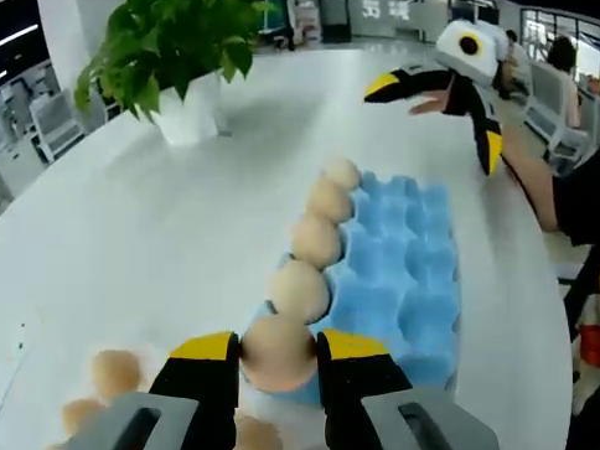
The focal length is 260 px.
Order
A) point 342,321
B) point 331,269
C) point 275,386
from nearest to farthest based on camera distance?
point 275,386, point 342,321, point 331,269

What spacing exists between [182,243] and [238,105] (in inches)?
18.05

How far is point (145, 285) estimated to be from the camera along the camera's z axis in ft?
0.77

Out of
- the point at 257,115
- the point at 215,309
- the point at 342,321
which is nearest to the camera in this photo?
the point at 342,321

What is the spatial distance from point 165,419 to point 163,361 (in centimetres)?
12.9

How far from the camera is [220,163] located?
1.301ft

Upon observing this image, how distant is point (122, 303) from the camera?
218 mm

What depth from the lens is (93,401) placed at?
112 mm

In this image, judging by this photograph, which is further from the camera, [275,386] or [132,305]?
[132,305]

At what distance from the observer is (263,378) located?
0.325ft

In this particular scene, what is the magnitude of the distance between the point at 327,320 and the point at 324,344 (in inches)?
2.67

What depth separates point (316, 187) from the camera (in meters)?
0.24

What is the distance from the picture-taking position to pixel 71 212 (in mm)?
343

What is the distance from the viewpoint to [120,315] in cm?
20.8

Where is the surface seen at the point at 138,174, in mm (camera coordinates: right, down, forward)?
(-292, -90, 407)

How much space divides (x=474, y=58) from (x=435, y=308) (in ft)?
0.84

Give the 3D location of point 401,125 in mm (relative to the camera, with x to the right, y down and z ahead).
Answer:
(195, -183, 448)

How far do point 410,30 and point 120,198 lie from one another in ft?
20.44

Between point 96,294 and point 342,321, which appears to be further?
point 96,294

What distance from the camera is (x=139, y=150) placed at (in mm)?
485

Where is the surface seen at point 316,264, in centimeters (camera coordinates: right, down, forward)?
(1.3, 2.9, 19.4)

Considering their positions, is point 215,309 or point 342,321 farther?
point 215,309

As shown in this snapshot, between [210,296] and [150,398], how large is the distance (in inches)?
7.05
